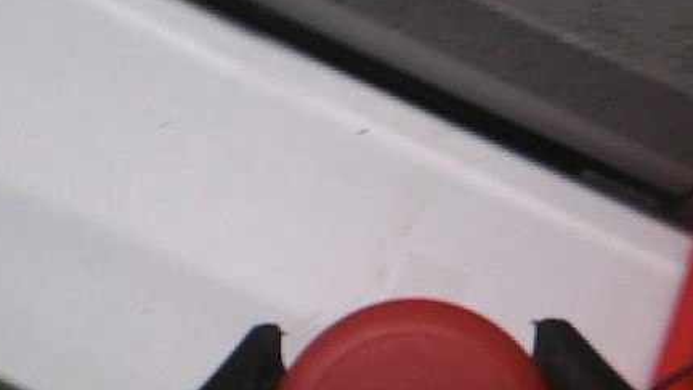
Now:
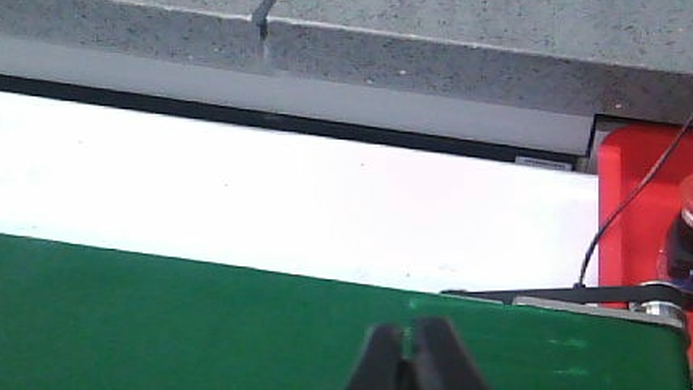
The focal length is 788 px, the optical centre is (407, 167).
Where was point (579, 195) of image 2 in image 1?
[655, 263]
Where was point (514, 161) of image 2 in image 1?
[578, 175]
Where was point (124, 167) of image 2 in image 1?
[43, 49]
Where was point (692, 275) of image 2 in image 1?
out of view
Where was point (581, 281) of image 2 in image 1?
out of view
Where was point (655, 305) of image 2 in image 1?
out of view
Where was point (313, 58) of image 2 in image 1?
out of view
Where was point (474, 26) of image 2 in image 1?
out of view
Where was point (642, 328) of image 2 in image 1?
out of view
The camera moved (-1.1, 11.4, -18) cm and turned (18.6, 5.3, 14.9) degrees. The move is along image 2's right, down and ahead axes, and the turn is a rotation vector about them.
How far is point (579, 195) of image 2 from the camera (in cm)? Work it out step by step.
Same point in image 1: (655, 263)
Lens distortion: small
Corrected for the turn = (655, 263) rotated by (-18.6, -5.3, -14.9) degrees = (646, 469)
Parallax in y = 469 - 195 = 274 px
Pixels from centre = 469 - 167 = 302 px
Depth = (focal length * move down - pixels from centre * move ahead) / parallax = (788 * 11.4 - 302 * (-18)) / 274 = (8983.2 - (-5436)) / 274 = 14419.2 / 274 = 52.6 cm
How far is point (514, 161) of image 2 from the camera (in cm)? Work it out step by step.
Same point in image 1: (578, 175)
Lens distortion: small
Corrected for the turn = (578, 175) rotated by (-18.6, -5.3, -14.9) degrees = (540, 398)
Parallax in y = 398 - 161 = 237 px
Pixels from centre = 398 - 167 = 231 px
Depth = (focal length * move down - pixels from centre * move ahead) / parallax = (788 * 11.4 - 231 * (-18)) / 237 = (8983.2 - (-4158)) / 237 = 13141.2 / 237 = 55.4 cm
